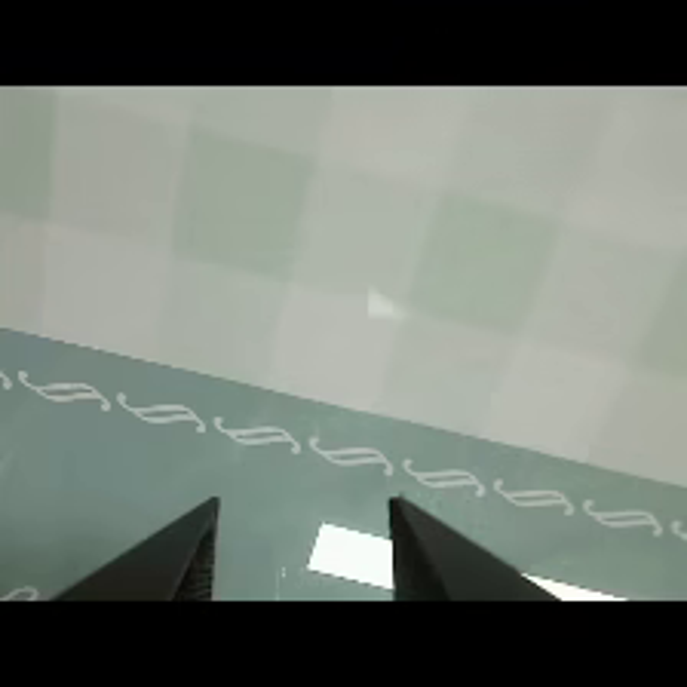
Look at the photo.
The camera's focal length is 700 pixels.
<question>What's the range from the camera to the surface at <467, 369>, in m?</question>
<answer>around 0.246 meters</answer>
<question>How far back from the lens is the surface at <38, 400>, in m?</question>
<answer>around 0.256 meters</answer>
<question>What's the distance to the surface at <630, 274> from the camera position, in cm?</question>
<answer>around 23.0 centimeters</answer>
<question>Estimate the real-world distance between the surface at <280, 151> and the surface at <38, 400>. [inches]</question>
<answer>around 4.9 inches</answer>
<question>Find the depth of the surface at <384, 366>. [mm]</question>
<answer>around 247 millimeters</answer>
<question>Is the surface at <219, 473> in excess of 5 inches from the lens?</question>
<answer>yep</answer>
